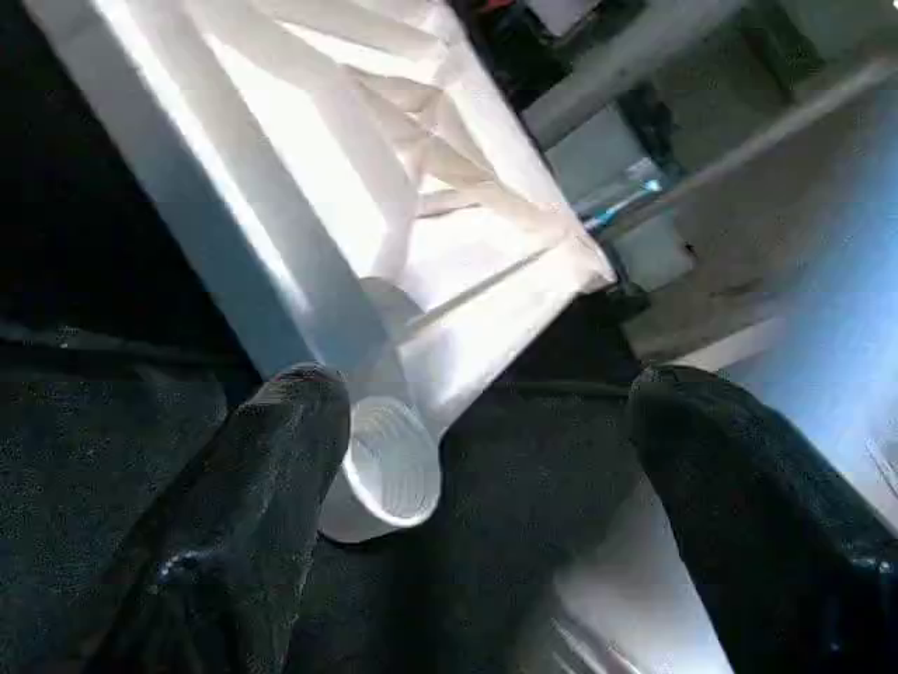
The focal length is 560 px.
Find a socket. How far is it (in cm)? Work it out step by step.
Location: (387, 485)
Edges: (369, 538), (410, 409)
Apparent size = sqrt((410 - 369)^2 + (538 - 409)^2) = 135 px
Actual size: about 5.8 cm
Distance = focal length * actual size / apparent size = 560 * 5.8 / 135 = 24.1 cm
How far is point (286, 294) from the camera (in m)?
0.230
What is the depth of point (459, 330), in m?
0.339
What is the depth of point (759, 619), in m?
0.068
